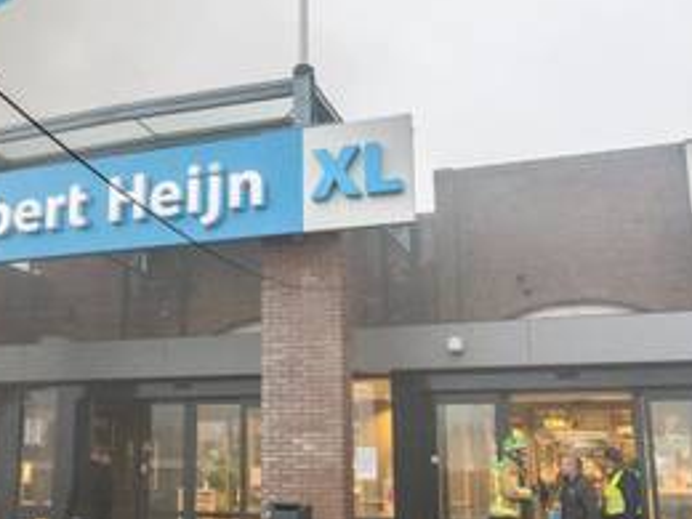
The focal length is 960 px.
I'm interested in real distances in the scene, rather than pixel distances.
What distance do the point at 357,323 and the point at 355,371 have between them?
166 cm

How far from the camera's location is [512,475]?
14.3m

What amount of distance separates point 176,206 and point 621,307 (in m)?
8.20

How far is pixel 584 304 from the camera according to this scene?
1730 cm

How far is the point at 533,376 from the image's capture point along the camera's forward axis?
14.6 m

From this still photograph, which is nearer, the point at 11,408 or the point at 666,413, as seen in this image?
the point at 666,413

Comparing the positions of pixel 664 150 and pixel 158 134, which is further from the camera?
pixel 664 150

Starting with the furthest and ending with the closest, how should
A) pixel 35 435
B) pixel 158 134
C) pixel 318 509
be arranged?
pixel 35 435 > pixel 158 134 > pixel 318 509

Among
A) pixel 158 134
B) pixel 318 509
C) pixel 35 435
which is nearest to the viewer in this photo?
pixel 318 509

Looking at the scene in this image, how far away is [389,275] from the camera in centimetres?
1761

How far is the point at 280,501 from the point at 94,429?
5955 mm

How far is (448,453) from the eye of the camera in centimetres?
1491

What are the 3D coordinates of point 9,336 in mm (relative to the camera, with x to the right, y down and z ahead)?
(-7050, 1636, 19397)

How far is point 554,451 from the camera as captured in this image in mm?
15636

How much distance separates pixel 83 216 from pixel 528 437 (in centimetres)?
732

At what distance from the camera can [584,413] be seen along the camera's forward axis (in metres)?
15.4

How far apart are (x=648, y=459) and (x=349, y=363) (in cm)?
451

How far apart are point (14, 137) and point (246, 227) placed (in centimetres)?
433

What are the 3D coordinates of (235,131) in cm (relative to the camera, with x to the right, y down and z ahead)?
(-163, -185, 1372)

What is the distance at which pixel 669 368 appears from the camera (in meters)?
14.3

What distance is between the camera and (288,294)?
12.5 metres

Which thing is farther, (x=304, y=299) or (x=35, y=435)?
(x=35, y=435)

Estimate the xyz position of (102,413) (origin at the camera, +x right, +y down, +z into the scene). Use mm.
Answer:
(-4349, 2729, 16819)
